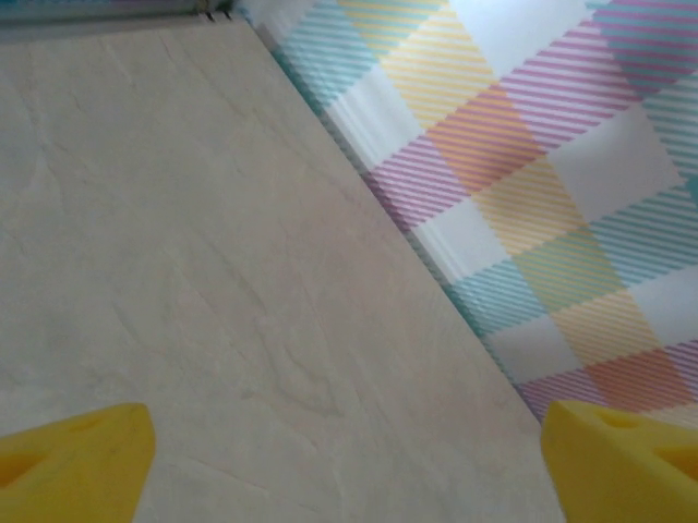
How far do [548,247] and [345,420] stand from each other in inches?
11.87

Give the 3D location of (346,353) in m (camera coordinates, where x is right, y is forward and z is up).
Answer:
(0.003, 0.354, -0.075)

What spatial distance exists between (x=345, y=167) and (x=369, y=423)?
0.265m

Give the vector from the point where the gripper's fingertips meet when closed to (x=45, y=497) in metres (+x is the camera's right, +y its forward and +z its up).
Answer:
(-0.044, -0.031, 0.001)

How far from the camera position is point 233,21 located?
430 mm

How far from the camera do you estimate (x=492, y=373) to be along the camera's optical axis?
0.521 metres

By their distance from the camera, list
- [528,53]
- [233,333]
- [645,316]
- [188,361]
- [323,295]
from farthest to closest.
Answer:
[645,316]
[528,53]
[323,295]
[233,333]
[188,361]

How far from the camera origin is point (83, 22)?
308mm

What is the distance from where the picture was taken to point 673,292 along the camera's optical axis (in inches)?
17.48

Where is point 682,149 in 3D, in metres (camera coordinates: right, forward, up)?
(0.307, 0.383, 0.102)

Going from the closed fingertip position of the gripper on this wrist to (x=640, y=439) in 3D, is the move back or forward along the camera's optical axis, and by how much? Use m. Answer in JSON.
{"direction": "back", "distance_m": 0.022}

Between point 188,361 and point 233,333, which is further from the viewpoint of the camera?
point 233,333

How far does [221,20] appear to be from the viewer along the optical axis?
0.435 metres

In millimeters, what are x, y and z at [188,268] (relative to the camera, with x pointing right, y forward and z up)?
(-102, 281, -4)

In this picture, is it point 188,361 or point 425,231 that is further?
point 425,231

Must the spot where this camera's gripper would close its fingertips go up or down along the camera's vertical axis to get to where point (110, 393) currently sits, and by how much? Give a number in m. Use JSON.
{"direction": "down", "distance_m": 0.032}

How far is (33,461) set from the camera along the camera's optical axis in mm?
68

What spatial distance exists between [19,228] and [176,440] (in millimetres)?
139

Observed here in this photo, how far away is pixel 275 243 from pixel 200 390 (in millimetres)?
134

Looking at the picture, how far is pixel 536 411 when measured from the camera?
587 millimetres

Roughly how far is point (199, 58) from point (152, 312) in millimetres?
238

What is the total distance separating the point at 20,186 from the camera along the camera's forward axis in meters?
0.227

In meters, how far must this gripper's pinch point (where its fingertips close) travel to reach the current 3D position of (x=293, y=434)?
0.213

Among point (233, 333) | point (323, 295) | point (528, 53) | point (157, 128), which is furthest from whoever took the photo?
point (528, 53)

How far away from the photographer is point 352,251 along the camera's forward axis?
0.417 meters

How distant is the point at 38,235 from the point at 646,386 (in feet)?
2.025
